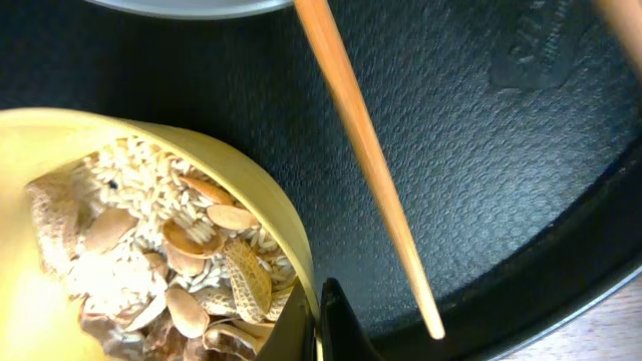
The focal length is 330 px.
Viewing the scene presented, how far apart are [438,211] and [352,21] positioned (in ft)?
0.255

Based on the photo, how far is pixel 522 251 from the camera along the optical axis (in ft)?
0.447

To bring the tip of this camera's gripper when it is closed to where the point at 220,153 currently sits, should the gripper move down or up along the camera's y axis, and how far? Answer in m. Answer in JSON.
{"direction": "up", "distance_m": 0.043}

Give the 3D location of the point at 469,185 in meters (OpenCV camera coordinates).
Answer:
(0.057, 0.001, 0.126)

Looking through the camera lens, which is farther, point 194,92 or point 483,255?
point 483,255

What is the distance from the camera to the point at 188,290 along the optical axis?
0.396 feet

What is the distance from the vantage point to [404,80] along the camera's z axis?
0.113 m

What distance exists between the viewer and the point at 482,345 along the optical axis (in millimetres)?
135

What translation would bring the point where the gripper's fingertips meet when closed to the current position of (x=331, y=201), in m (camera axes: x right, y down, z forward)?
(0.005, -0.026, 0.034)

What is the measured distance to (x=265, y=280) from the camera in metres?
0.118

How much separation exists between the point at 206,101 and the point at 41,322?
0.104m

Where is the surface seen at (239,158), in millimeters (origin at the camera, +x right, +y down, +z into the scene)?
(-29, -8, 113)

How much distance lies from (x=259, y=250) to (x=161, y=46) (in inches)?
3.08

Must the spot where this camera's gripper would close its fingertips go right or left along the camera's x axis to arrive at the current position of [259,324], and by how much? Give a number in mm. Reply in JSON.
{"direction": "left", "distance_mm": 22}

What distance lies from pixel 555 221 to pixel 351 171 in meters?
0.086

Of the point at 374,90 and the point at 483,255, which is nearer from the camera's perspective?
the point at 374,90

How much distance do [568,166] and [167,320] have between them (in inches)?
6.47

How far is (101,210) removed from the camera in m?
0.120

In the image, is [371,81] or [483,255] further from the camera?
[483,255]

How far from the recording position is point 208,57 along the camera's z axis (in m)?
0.111

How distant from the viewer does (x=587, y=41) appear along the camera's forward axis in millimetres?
108

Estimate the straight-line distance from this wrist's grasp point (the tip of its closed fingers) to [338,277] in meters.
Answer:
0.047

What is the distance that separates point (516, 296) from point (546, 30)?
104 mm

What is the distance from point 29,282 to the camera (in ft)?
0.391

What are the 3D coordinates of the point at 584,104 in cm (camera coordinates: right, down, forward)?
(9.4, -2.7, 11.5)
